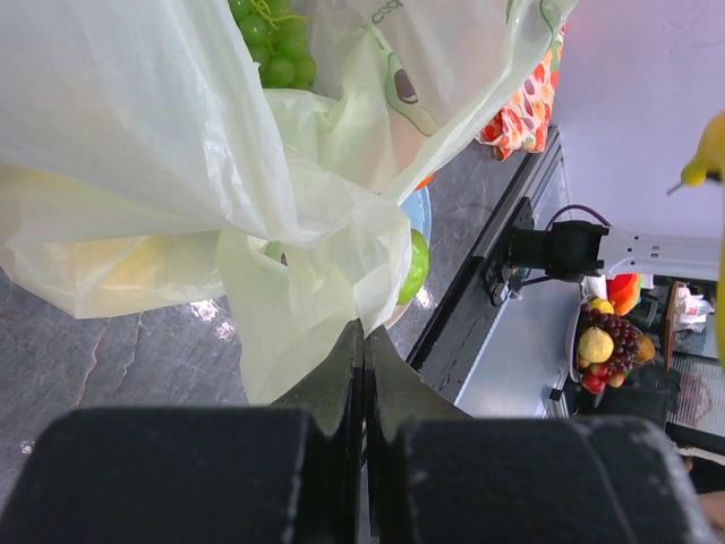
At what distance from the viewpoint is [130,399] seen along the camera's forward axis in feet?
0.943

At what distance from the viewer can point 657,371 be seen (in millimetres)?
3655

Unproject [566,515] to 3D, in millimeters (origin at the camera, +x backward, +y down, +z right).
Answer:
(-29, 16, 13)

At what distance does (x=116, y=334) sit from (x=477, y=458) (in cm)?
29.7

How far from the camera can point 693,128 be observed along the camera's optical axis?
2.462 feet

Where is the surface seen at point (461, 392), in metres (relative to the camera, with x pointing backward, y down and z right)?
(-0.659, 0.177, 0.138)

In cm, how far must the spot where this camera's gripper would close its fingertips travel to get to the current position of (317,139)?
16.9

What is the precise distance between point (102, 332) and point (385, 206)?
0.691 feet

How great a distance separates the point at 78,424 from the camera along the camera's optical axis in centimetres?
3.3

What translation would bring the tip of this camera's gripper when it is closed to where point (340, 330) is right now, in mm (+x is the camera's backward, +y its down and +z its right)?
(-3, 1, -8)

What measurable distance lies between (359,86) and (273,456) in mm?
280

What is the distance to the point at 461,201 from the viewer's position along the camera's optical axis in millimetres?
603

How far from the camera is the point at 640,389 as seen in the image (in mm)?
2968

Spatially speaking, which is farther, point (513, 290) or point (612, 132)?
point (612, 132)

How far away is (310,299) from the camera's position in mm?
167

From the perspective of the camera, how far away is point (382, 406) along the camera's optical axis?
0.263 feet

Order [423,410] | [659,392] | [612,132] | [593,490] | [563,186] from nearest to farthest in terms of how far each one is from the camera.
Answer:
[593,490], [423,410], [612,132], [563,186], [659,392]

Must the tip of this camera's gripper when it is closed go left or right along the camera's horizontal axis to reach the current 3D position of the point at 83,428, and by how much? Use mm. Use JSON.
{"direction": "left", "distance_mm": 20}

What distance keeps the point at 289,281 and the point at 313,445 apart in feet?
0.451

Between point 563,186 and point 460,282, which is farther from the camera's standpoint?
point 563,186

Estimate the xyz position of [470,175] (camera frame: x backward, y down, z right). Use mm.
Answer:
(-616, -137, 141)

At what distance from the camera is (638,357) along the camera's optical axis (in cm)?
99.8

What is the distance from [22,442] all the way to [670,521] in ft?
1.023

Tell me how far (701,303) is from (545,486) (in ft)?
12.411

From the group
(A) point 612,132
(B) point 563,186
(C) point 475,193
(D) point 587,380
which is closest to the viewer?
(C) point 475,193

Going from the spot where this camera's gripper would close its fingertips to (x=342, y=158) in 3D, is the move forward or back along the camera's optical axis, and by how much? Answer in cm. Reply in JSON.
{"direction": "forward", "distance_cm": 13.5}
